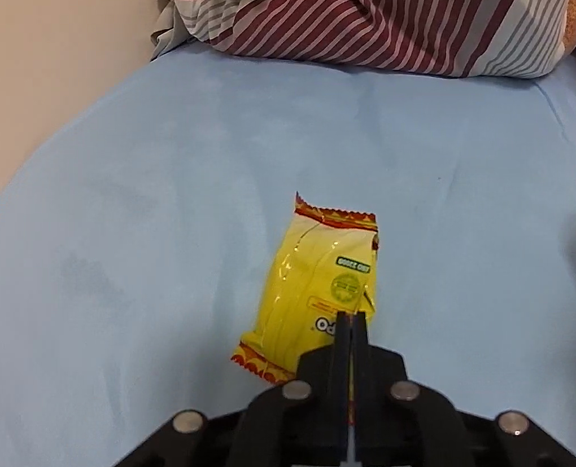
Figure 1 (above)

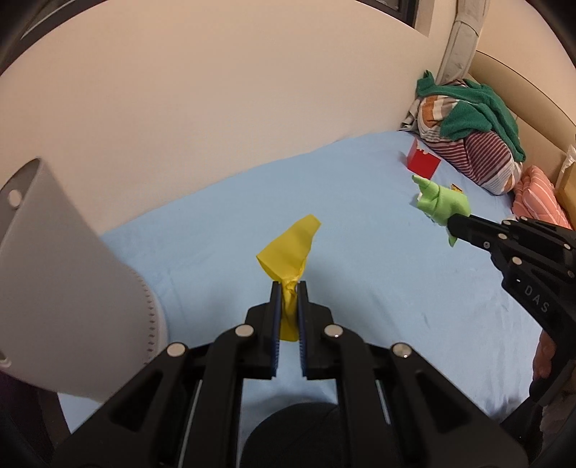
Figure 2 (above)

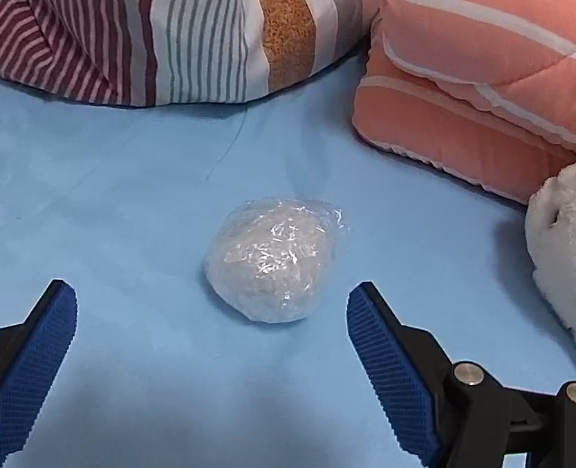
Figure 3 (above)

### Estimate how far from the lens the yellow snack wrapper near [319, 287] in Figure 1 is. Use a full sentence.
Seen from the camera, the yellow snack wrapper near [319, 287] in Figure 1 lies at a depth of 13.4 cm.

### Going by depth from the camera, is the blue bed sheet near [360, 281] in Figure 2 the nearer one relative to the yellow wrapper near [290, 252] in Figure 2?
No

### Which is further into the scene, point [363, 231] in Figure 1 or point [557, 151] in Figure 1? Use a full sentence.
Checking point [363, 231] in Figure 1 against point [557, 151] in Figure 1, the farther from the camera turns out to be point [557, 151] in Figure 1.

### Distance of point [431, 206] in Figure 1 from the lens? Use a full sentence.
From the lens, point [431, 206] in Figure 1 is about 18.6 cm away.

